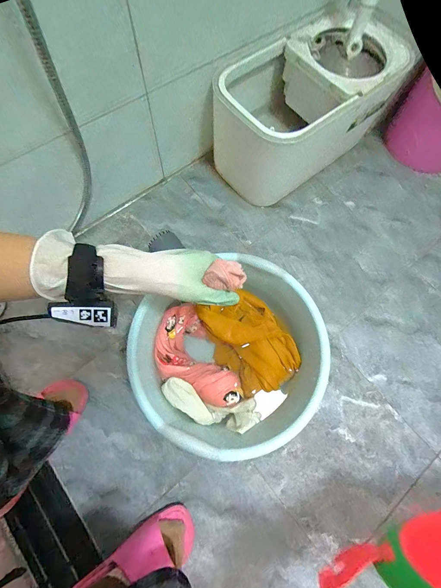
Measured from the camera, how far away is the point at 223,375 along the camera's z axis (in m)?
0.495

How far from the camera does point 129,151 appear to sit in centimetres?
60.7

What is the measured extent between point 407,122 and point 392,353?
627 millimetres

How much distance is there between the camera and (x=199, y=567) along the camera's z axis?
1.526ft

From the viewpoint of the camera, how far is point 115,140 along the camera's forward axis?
22.04 inches

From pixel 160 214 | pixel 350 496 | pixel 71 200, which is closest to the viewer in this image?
pixel 350 496

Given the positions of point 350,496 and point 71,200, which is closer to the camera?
point 350,496

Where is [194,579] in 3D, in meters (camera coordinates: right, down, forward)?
(-0.045, 0.499, 0.458)

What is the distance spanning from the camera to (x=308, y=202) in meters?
0.709

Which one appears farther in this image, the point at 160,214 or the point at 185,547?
the point at 160,214

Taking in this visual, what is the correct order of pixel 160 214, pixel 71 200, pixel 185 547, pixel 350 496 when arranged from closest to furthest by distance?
pixel 185 547
pixel 350 496
pixel 71 200
pixel 160 214

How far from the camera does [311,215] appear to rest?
2.299ft

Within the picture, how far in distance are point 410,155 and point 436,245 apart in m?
0.275

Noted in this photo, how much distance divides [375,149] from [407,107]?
111 millimetres

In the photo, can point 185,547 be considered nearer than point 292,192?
Yes

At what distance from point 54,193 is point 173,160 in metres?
0.299

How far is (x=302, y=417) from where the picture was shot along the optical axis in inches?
16.41

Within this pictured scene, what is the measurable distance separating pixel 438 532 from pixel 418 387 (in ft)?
0.857

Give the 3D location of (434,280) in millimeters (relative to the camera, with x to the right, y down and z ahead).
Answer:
(535, -34, 653)

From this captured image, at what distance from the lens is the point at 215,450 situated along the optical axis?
15.93 inches

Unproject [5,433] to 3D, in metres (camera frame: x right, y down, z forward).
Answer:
(-0.257, 0.167, 0.314)

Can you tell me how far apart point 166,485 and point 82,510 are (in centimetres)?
15.6

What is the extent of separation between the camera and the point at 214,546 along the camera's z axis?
47.8cm
